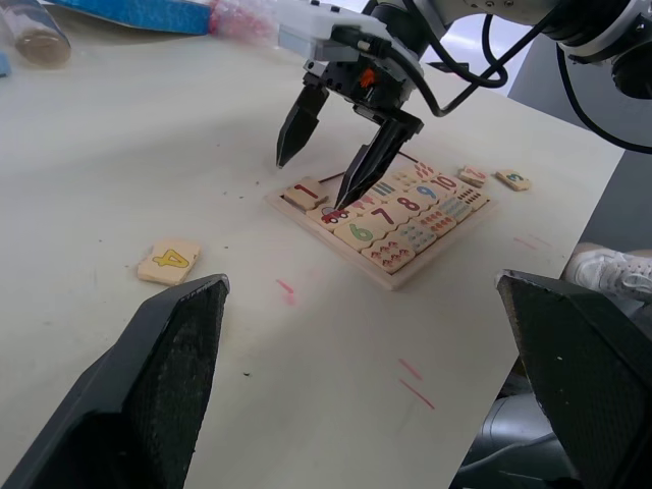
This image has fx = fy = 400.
- So how far is point <530, 325> from point <242, 403>, in centimetres?
= 14.1
- what depth is point <12, 179> at
Answer in centimetres.
= 27.2
- Point <372, 222> and point <297, 402>: distance, in centimetres?
= 16.8
